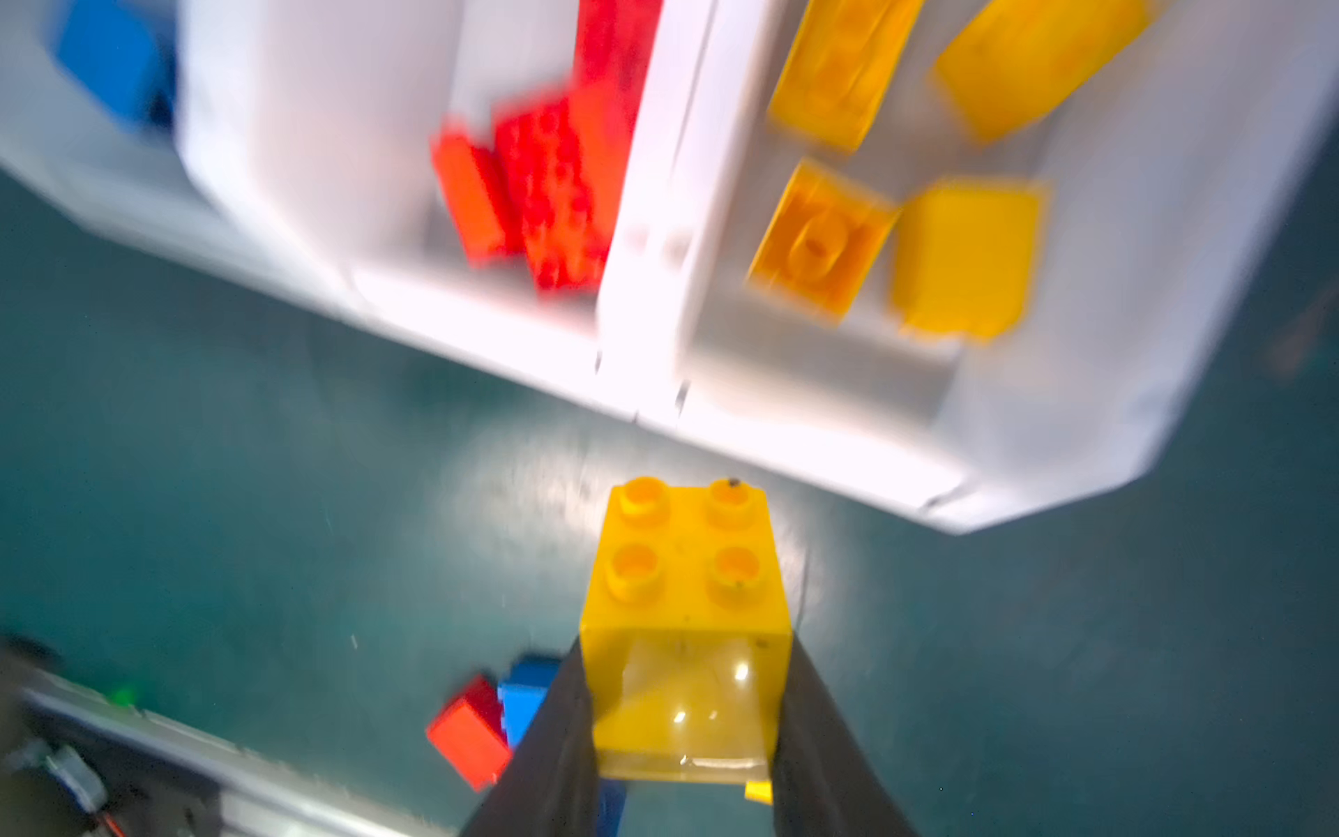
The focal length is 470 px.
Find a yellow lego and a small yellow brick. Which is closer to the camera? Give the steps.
Yellow lego: pixel (685, 617), depth ≈ 7.7 cm
Small yellow brick: pixel (1034, 47), depth ≈ 12.8 cm
Compare the depths: 7.7 < 12.8
Answer: yellow lego
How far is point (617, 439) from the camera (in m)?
0.21
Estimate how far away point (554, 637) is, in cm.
23.3
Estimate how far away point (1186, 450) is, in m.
0.18
